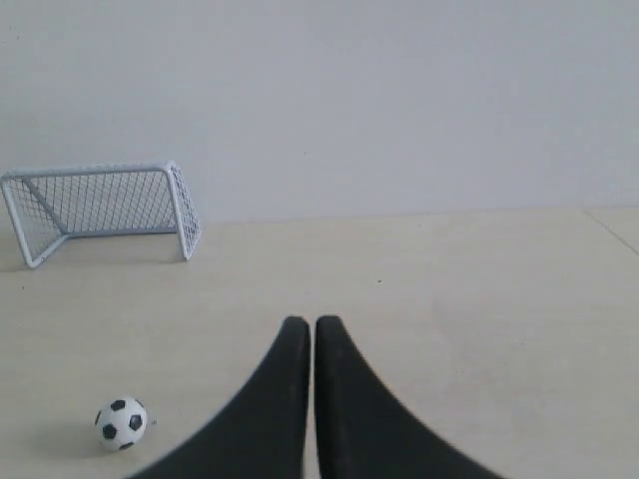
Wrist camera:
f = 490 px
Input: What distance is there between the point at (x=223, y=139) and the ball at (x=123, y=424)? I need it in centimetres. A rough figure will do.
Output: around 39 cm
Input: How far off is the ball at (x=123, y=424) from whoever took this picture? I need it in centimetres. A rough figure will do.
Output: around 35 cm
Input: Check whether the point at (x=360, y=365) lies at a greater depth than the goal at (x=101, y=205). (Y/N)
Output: N
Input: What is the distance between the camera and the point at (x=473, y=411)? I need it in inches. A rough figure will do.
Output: around 15 in
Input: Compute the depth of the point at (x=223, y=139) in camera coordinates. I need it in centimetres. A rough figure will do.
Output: around 64 cm
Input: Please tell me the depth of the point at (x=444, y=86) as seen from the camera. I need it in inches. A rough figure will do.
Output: around 24 in
